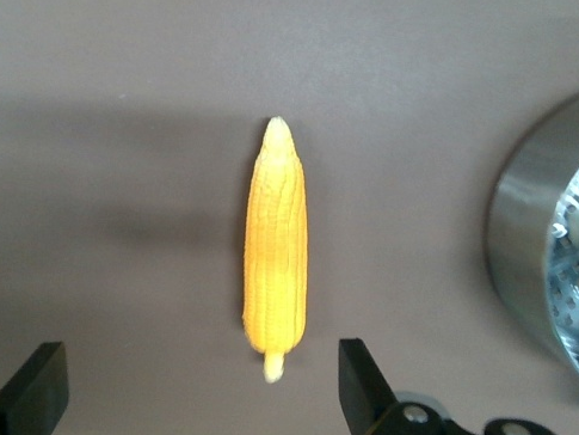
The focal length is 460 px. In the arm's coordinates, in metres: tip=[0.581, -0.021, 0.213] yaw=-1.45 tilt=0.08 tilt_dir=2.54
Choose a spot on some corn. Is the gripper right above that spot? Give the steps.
Corn: at (276, 247)
Where the gripper would land: (232, 207)
Error right in the image ~ 0.033 m
Error up in the image ~ -0.017 m
Image right, in the arm's axes = (cos(yaw), sin(yaw)) = (cos(-1.45), sin(-1.45)) = (0.121, -0.993)
Image up, in the arm's axes = (-sin(yaw), cos(yaw)) = (0.993, 0.121)
Move = error right * image right + error up * image up = 0.033 * (0.121, -0.993) + (-0.017) * (0.993, 0.121) = (-0.013, -0.035) m
Target = tip + move = (0.581, -0.021) + (-0.013, -0.035) = (0.568, -0.056) m
Length of the move = sqrt((-0.013)**2 + (-0.035)**2) = 0.037 m
Lined up (within 0.02 m)? 0.037 >= 0.02, so no
